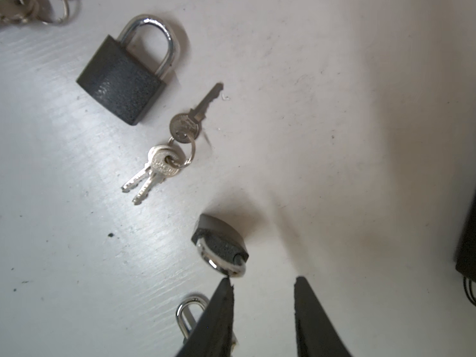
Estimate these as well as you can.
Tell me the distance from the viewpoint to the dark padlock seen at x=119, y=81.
It's roughly 0.108 metres from the lens.
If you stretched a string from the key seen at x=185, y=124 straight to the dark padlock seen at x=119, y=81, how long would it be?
approx 0.036 metres
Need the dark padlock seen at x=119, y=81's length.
Around 0.050 metres, longest side.
